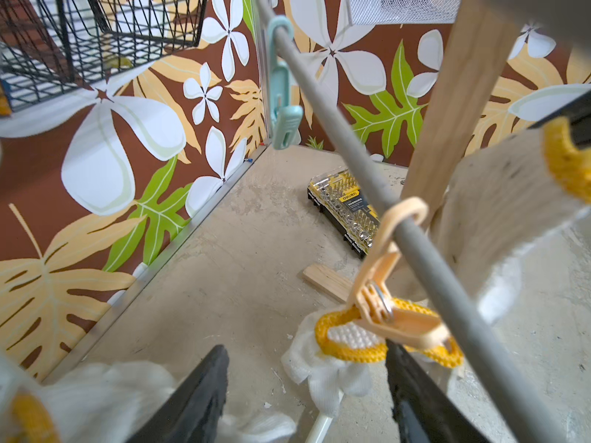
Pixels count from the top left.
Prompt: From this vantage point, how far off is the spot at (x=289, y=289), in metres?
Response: The distance between the lens and the spot at (x=289, y=289) is 0.366 metres.

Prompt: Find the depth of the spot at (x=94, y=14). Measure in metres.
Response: The distance from the camera to the spot at (x=94, y=14) is 0.249 metres.

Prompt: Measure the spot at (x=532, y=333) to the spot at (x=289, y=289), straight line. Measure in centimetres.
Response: The spot at (x=289, y=289) lies at a distance from the spot at (x=532, y=333) of about 32.7 centimetres.

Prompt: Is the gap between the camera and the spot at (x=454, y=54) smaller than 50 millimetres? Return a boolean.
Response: false

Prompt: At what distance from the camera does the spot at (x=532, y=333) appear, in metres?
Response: The range from the camera to the spot at (x=532, y=333) is 0.307 metres.

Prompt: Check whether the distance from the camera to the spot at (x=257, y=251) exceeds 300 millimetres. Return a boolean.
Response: true

